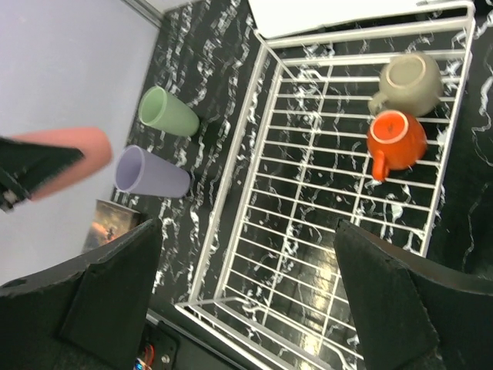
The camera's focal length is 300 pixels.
Length of the pale green cup located at (163, 112) (longest side)?
[1] 4.9 in
[2] 8.9 in
Answer: 1
Any idea how wide the pale green cup located at (163, 112) is?
[1] 2.7 in
[2] 1.5 in
[3] 0.5 in
[4] 0.9 in
Answer: 1
If you measured from the camera, would the dish rack located at (278, 306) or the pale green cup located at (163, 112) be closer?
[1] the pale green cup
[2] the dish rack
Answer: 2
What's the as-the-crow-flies distance from the dish rack located at (278, 306) to the book located at (115, 220)?
[1] 4.8 in
[2] 17.9 in
[3] 9.3 in
Answer: 2
Say the depth of the book located at (115, 220).
[1] 12.9 in
[2] 28.2 in
Answer: 2
